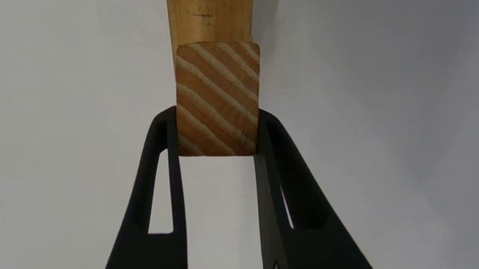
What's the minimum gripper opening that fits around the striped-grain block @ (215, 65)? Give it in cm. 2.4
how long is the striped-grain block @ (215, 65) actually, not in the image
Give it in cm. 3.4
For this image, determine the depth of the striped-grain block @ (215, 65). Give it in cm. 10.5
